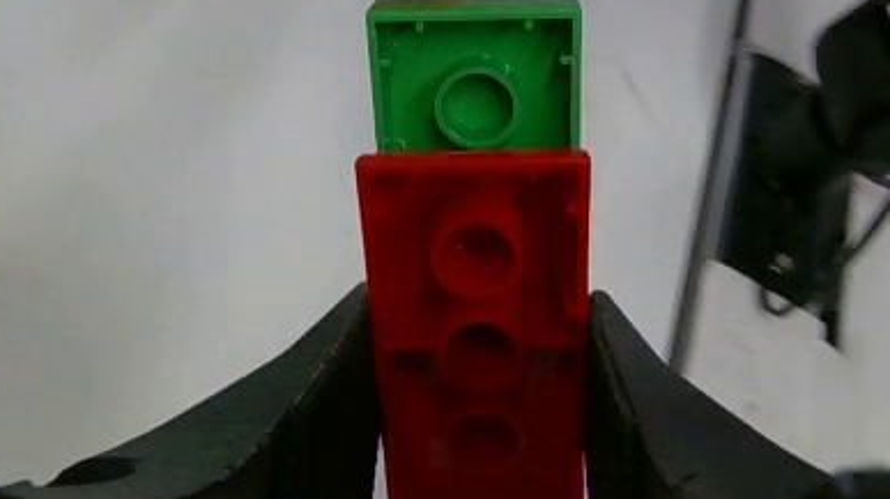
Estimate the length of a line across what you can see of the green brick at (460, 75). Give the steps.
True size ≈ 3.0 cm
Edge pixels: (374, 77), (579, 73)
Apparent size = √((579 - 374)² + (77 - 73)²) = 205 px
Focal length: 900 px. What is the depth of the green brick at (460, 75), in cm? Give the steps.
Depth = focal length × true size / apparent size = 900 × 3.0 / 205 = 13.2 cm
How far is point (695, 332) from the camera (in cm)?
53.6
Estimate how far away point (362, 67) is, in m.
0.52
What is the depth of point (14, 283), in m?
0.38
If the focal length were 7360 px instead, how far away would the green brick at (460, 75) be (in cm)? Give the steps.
Depth = focal length × true size / apparent size = 7360 × 3.0 / 205 = 107.7 cm
